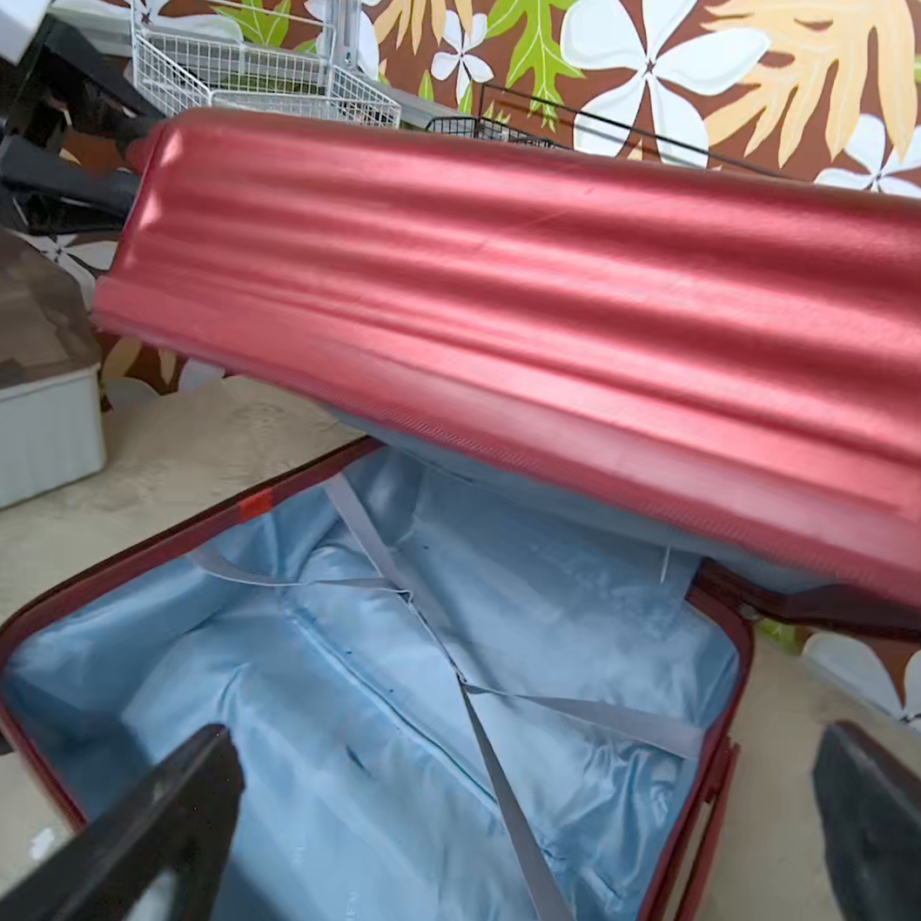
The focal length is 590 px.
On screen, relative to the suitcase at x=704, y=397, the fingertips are lower.
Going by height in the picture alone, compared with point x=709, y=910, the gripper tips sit higher.
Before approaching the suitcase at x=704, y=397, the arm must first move 5.0 centimetres right and 2.0 centimetres up.
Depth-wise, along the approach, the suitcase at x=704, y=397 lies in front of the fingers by 8.9 centimetres.
